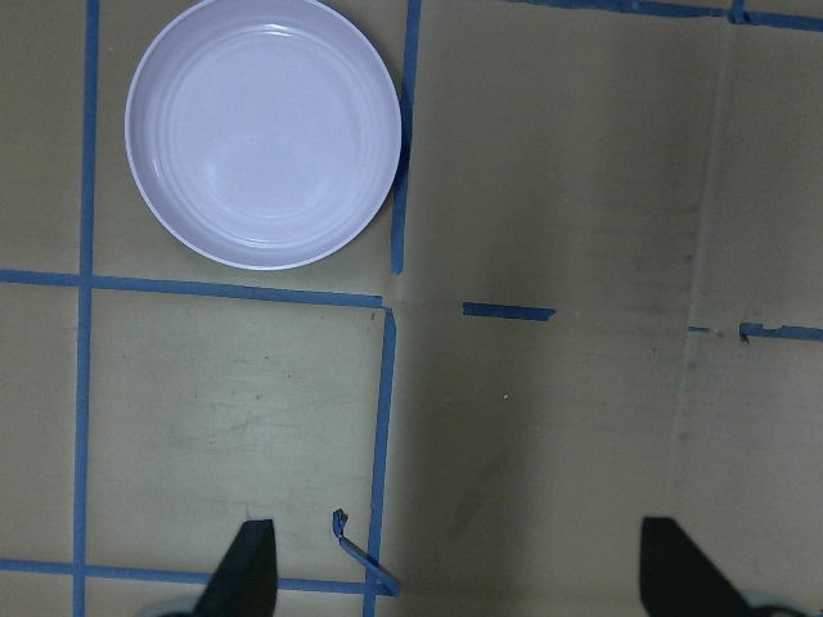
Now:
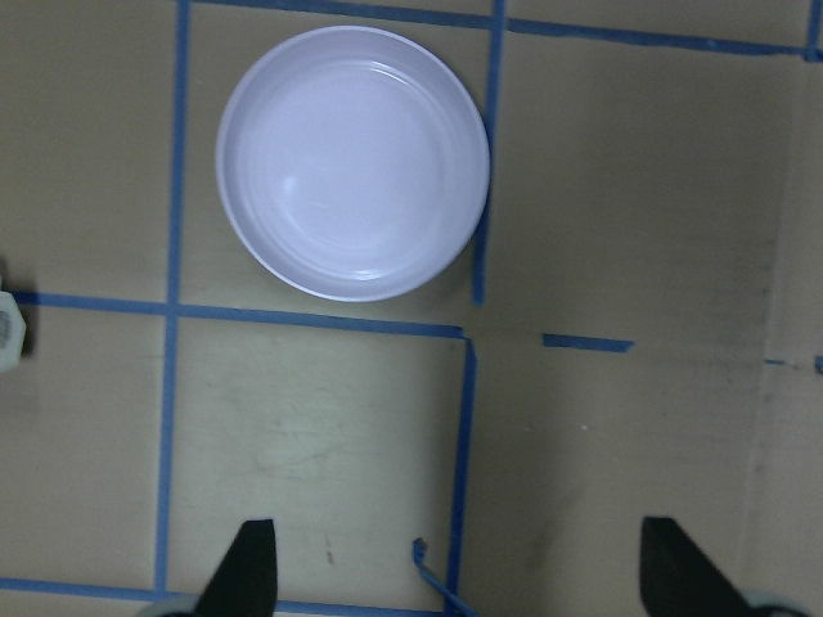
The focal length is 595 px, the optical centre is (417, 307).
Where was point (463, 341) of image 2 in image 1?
[383, 310]
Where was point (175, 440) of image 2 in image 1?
[92, 412]
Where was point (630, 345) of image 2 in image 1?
[552, 313]
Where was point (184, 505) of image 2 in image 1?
[103, 479]
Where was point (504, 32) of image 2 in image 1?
out of view
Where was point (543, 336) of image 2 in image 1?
[463, 304]
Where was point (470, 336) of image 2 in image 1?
[389, 305]
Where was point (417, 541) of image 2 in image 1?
[337, 512]
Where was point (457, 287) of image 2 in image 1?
[374, 255]
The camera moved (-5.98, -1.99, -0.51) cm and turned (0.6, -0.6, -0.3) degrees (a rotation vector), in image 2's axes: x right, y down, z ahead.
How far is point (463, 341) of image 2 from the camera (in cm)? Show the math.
Same point in image 1: (383, 310)
Lens distortion: small
Without the rotation = (383, 310) rotated by (-0.6, 0.6, 0.3) degrees = (389, 316)
Disparity in x = 389 − 463 = -74 px
Pixels from centre = 389 − 417 = -28 px
Depth = (focal length × move right − pixels from centre × move ahead) ÷ disparity = (595 × (-5.98) − (-28) × (-0.51)) ÷ (-74) = (-3558.1 − 14.28) ÷ (-74) = -3572.38 ÷ (-74) = 48.3 cm
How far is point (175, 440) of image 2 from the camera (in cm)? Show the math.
Same point in image 1: (92, 412)
Lens distortion: small
Without the rotation = (92, 412) rotated by (-0.6, 0.6, 0.3) degrees = (99, 416)
Disparity in x = 99 − 175 = -76 px
Pixels from centre = 99 − 417 = -318 px
Depth = (focal length × move right − pixels from centre × move ahead) ÷ disparity = (595 × (-5.98) − (-318) × (-0.51)) ÷ (-76) = (-3558.1 − 162.18) ÷ (-76) = -3720.28 ÷ (-76) = 49.0 cm
